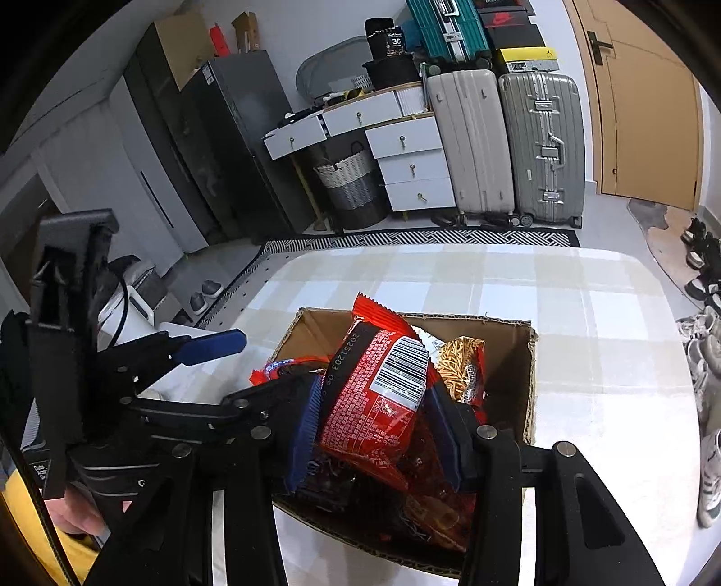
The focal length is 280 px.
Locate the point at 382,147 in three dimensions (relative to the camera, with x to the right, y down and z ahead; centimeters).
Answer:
(5.6, -87.4, 129.6)

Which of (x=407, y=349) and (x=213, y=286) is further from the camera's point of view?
(x=213, y=286)

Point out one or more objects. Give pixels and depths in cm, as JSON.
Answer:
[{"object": "red wrapper", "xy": [379, 397], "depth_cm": 10.4}, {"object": "noodle-print pack", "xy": [460, 365], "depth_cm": 19.0}]

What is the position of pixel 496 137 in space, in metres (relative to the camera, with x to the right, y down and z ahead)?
(0.579, -0.808, 1.005)

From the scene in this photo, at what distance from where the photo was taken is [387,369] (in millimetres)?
109

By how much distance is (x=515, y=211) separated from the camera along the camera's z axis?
4.194 feet

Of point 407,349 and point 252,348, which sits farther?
point 252,348

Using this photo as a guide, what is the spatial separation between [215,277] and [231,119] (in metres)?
1.401

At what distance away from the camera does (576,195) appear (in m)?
1.042

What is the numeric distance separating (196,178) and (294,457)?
305.3cm

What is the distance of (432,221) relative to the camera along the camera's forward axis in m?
1.569

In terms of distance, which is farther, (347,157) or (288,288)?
(347,157)

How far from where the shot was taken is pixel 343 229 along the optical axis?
1.921 metres

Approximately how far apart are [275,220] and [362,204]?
85.3 centimetres

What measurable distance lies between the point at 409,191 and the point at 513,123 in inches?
28.08

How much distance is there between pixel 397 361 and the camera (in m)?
0.111

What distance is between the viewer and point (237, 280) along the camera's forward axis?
200.0 centimetres

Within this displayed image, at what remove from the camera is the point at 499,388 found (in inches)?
8.99
